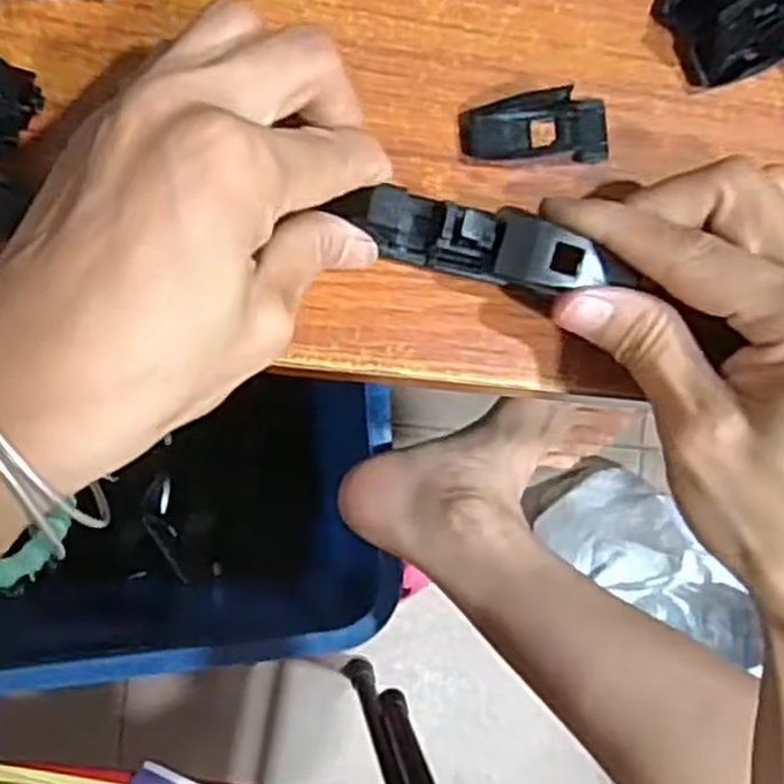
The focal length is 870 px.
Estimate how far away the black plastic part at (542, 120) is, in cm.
25.0
